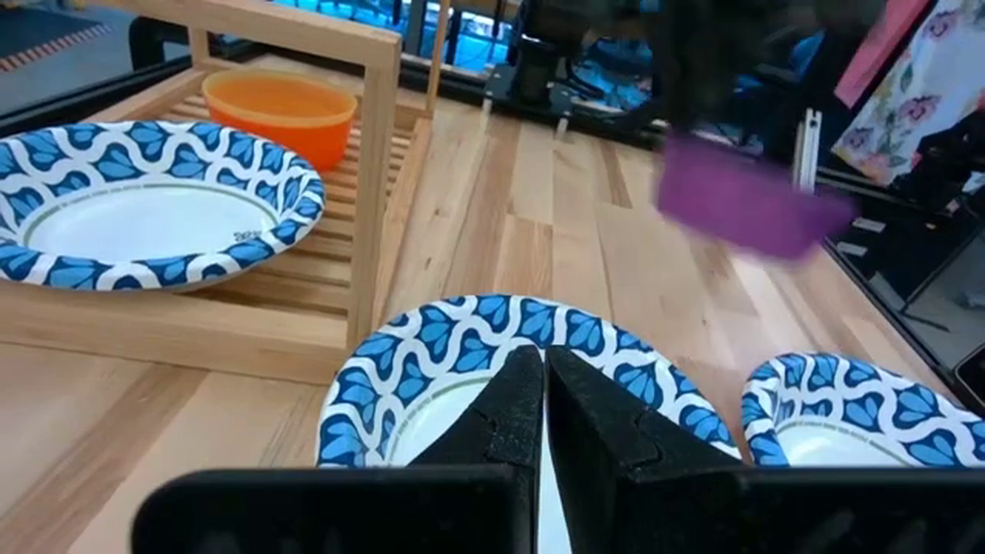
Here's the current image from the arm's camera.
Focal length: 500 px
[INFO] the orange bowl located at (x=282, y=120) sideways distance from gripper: 17.4 cm left
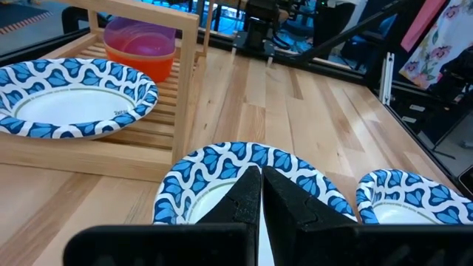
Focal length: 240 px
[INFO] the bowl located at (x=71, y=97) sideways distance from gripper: 24.3 cm left
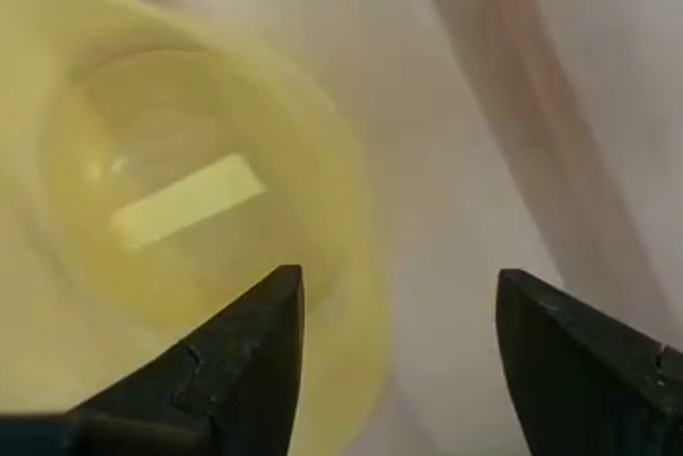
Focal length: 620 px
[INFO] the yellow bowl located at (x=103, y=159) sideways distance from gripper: 7.8 cm left
